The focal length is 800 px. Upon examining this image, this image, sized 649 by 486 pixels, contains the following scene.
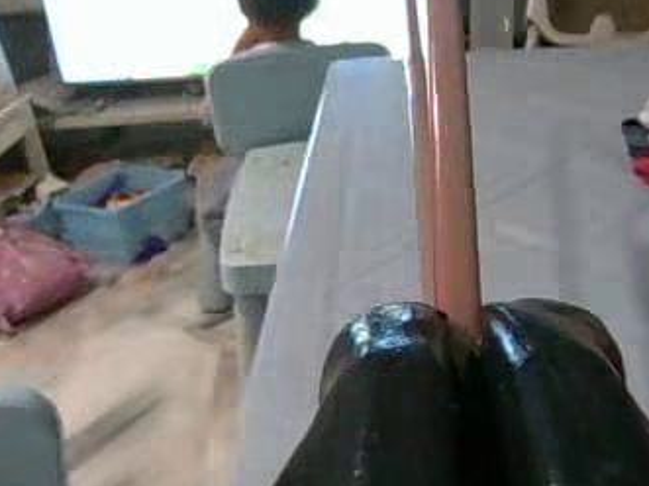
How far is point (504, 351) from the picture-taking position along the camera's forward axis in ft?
0.27

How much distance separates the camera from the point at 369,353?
81 millimetres

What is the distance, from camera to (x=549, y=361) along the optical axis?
0.247 feet

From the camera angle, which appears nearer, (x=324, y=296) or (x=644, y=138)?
(x=324, y=296)

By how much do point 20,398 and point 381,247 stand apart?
0.26 metres

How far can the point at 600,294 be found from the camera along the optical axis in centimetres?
36.0

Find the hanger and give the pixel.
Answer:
[438,85]

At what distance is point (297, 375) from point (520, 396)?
0.25m

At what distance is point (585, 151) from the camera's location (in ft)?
1.80

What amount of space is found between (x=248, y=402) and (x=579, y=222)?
230 millimetres

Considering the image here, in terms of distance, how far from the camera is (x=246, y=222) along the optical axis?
120.7 centimetres

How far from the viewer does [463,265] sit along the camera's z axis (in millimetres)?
103

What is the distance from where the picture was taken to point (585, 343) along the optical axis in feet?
0.26

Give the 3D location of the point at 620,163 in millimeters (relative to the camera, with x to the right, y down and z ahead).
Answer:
(202, -54, 523)

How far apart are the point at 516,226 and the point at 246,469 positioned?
23.6cm

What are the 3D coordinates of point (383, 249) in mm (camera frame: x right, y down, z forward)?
(32, 4, 426)
